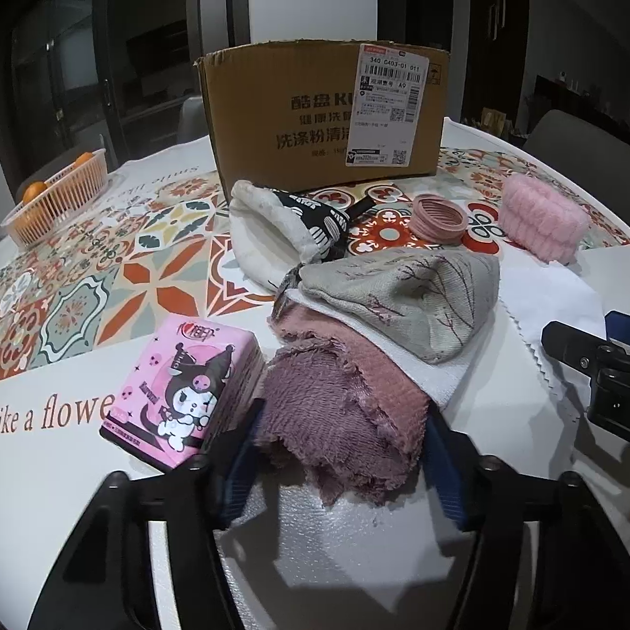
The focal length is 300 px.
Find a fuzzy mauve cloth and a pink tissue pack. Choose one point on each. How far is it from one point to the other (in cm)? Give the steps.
Fuzzy mauve cloth: pixel (342, 407), depth ≈ 9.5 cm
Pink tissue pack: pixel (192, 384), depth ≈ 10.5 cm
Offset across the image ≈ 5.9 cm
Depth offset = 10.5 − 9.5 = 1.0 cm
Straight-line distance = √(offset across the image² + depth offset²) = √(5.9² + 1.0²) = 6.0 cm
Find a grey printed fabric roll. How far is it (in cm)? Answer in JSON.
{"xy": [429, 300], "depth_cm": 11.1}
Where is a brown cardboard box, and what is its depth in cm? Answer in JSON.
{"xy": [259, 90], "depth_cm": 17.0}
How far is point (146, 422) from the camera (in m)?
0.093
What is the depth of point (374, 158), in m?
0.258
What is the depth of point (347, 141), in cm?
23.4
